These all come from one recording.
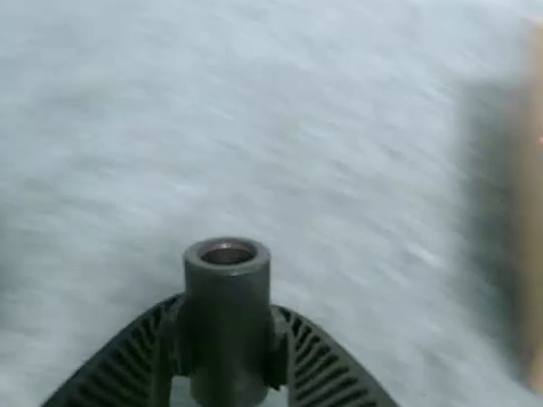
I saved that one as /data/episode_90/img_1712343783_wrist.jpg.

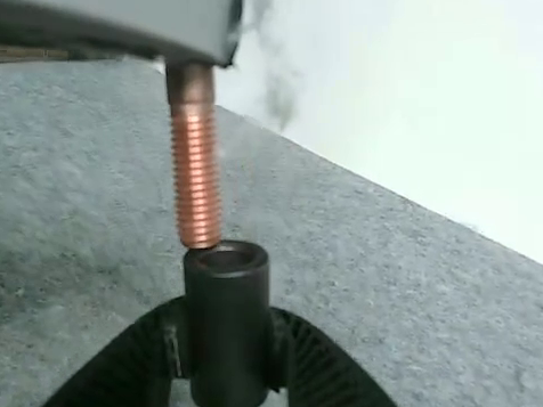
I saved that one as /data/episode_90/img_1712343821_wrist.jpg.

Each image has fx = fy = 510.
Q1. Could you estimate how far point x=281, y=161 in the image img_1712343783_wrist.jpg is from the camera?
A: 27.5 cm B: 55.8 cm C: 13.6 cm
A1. A

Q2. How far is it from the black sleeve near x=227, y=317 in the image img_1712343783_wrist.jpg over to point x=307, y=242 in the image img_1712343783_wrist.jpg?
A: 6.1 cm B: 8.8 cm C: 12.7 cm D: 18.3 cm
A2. C

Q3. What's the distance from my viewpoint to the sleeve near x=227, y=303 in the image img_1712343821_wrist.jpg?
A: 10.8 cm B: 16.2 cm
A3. A

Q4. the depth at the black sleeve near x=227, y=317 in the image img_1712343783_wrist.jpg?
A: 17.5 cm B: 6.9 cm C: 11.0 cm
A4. C

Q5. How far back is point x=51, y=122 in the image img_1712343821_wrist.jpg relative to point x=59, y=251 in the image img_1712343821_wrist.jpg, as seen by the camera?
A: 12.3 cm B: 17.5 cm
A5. B

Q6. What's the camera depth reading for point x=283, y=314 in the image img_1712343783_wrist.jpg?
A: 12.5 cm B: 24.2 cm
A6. A

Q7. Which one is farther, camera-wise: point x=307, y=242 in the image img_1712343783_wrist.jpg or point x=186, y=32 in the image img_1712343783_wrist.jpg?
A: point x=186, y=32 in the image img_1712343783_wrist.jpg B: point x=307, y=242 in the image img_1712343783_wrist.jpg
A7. A

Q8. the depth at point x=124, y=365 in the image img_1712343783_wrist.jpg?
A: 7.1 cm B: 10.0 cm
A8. B

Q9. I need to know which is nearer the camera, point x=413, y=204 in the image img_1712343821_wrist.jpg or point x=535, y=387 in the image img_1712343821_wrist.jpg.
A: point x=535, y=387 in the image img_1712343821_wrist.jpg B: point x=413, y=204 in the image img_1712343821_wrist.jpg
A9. A

